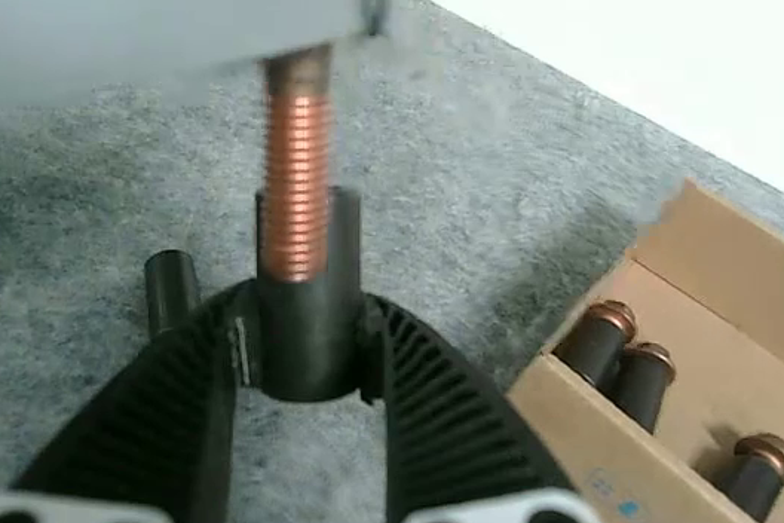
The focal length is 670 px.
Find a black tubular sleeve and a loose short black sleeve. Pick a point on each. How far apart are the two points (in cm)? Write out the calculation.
Black tubular sleeve: at (300, 327), depth ~ 10.6 cm
Loose short black sleeve: at (168, 288), depth ~ 22.7 cm
Gap in the image plane ~ 5.5 cm
Depth gap = 22.7 - 10.6 = 12.1 cm
Total distance = sqrt(gap in the image plane**2 + depth gap**2) = sqrt(5.5**2 + 12.1**2) = 13.3 cm
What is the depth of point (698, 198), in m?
0.29
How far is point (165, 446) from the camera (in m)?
0.08
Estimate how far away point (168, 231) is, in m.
0.26
